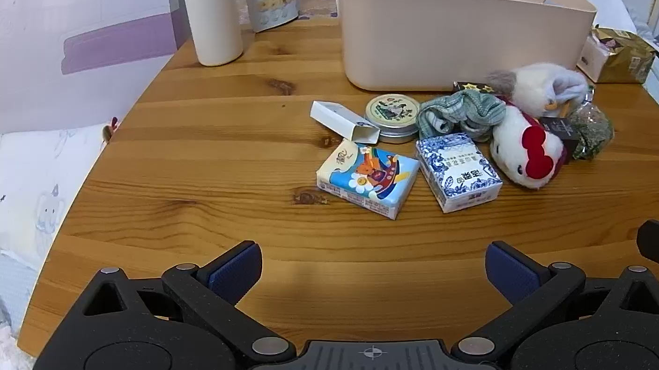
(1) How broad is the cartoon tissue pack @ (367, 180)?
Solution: 65 mm
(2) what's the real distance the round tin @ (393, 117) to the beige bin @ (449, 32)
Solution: 96 mm
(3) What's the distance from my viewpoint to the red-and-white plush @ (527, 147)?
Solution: 245 mm
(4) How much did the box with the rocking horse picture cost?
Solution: The photo doesn't show its price, so I can't tell.
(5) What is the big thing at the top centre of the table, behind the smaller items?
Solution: A large pale beige bin
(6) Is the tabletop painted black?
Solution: No, it is brown wood with visible grain and knots.
